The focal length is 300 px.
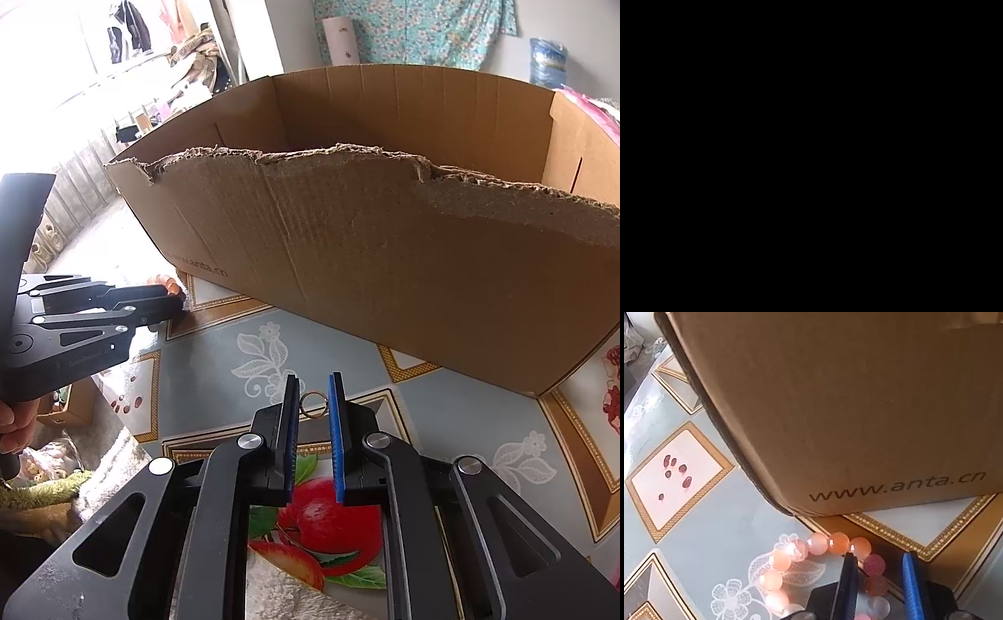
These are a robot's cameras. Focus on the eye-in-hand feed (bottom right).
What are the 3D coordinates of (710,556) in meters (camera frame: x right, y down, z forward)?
(-0.055, 0.045, 0.144)

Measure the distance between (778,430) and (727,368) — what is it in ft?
0.090

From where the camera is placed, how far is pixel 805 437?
9.4 centimetres

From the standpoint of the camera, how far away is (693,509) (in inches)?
6.49

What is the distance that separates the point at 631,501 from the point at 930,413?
0.194 metres

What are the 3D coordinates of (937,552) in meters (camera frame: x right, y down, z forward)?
(0.054, 0.037, 0.119)

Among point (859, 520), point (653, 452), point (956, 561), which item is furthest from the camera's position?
point (653, 452)

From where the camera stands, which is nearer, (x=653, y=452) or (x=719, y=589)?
(x=719, y=589)

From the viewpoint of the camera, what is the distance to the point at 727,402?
0.269 ft

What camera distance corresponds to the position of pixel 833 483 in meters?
0.118

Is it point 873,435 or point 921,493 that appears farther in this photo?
point 921,493

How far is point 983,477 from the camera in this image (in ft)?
0.372

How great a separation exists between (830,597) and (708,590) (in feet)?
0.255

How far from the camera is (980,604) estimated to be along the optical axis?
3.96 inches

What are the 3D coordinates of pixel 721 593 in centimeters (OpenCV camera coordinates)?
(-4.7, 5.9, 13.2)

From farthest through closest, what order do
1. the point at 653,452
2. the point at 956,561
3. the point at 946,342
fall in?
the point at 653,452
the point at 956,561
the point at 946,342

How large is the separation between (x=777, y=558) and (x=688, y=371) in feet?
0.298

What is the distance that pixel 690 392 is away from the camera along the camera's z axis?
0.774ft

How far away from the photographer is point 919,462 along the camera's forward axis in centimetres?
10.5

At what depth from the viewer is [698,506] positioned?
0.542 feet

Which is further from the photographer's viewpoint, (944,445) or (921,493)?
(921,493)

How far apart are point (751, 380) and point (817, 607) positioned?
67 mm

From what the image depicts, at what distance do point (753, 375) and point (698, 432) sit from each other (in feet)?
0.475
